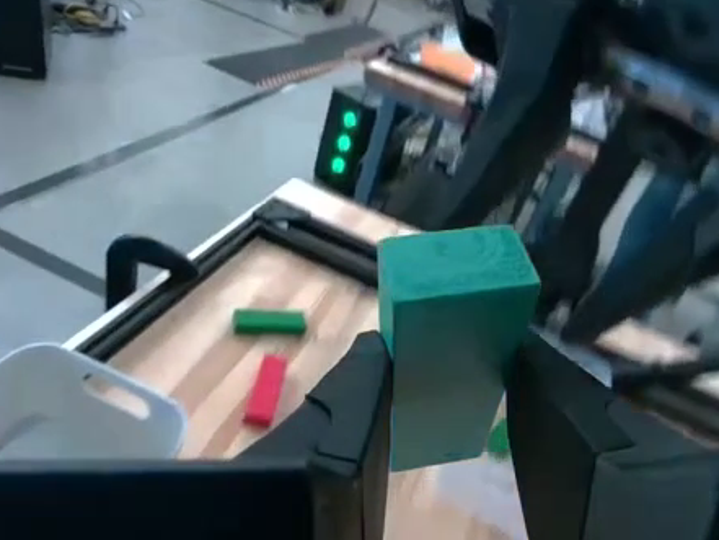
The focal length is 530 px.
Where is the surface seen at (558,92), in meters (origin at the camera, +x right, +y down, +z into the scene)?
(0.057, -0.051, 0.146)

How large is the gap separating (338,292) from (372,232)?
16.3 cm

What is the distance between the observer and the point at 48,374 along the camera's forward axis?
1.336 ft

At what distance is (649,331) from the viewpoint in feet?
2.479

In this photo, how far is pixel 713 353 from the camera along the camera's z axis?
571 mm

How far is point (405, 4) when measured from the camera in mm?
5600

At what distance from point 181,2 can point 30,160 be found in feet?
10.455

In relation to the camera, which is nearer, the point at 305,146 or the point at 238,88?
the point at 305,146

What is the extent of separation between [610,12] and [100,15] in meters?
4.577

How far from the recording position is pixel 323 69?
4248 mm

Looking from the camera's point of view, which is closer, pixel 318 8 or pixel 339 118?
pixel 339 118

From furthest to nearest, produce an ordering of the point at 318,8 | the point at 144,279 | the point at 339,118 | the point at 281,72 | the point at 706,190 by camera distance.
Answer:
the point at 318,8 > the point at 281,72 > the point at 339,118 > the point at 144,279 > the point at 706,190

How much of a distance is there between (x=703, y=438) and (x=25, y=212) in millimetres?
2234

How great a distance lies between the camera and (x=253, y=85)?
361.4 centimetres

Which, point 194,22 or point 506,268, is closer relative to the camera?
point 506,268

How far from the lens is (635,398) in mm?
623

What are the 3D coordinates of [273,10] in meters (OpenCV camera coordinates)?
(-0.836, -2.538, 5.208)

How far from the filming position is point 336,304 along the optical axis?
640mm

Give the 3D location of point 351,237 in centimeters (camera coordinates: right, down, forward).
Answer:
(-1.0, -4.5, 73.6)

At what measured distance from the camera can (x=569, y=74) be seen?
0.483ft

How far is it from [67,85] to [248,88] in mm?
1085

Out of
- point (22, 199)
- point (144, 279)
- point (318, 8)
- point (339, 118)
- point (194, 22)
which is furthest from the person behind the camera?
point (318, 8)

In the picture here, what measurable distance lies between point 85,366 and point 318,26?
5.253m
